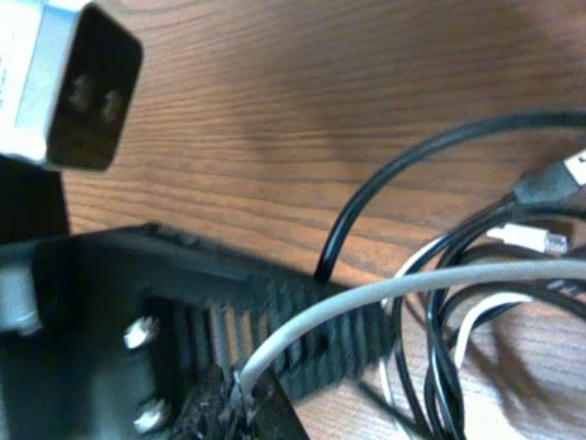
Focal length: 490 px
Which is nearer to the camera, would you say: point (372, 193) or point (565, 401)? Point (565, 401)
Using depth, how far is point (121, 246) from point (565, 401)? ~19.5 cm
Point (131, 407) and point (213, 237): which is further from the camera? Point (213, 237)
